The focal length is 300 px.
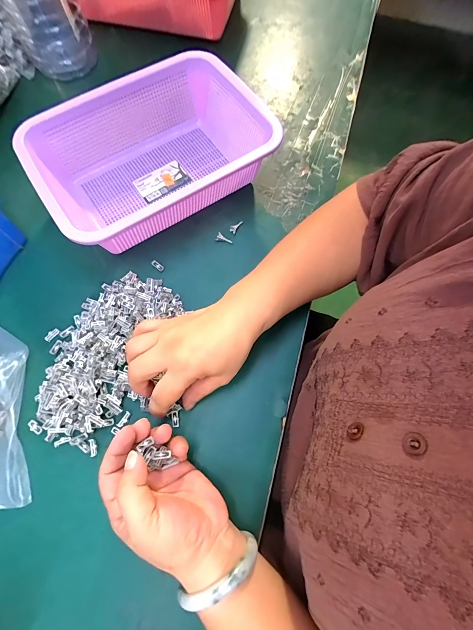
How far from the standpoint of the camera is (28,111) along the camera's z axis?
1.516 ft

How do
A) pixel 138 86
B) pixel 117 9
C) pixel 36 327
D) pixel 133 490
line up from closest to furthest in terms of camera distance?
1. pixel 133 490
2. pixel 36 327
3. pixel 138 86
4. pixel 117 9

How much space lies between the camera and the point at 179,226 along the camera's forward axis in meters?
0.38

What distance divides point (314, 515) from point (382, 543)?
0.05m

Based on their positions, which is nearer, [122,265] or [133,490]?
[133,490]

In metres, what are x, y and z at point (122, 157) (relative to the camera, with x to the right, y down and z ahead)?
(-0.159, -0.216, 0.423)

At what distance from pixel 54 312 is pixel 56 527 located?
21.6cm

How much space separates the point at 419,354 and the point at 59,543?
1.126ft

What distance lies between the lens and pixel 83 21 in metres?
0.46

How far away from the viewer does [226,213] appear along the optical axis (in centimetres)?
39.3

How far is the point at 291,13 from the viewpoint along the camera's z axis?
1.757 feet

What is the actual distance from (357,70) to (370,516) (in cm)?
62.4

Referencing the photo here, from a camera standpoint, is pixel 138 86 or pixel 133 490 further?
pixel 138 86

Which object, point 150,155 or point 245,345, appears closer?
point 245,345

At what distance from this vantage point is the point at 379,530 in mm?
163

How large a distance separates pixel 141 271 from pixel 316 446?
268 millimetres

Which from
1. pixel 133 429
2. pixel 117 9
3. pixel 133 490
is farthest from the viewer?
pixel 117 9

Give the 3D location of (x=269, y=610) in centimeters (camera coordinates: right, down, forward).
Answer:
(2.3, 21.1, 20.3)

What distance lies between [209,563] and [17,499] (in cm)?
19.8

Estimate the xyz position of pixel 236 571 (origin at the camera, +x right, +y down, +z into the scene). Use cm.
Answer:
(-0.1, 18.3, 20.4)

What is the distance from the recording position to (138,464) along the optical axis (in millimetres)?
214

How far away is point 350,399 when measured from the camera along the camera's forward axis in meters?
0.22

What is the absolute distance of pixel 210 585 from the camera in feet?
0.65
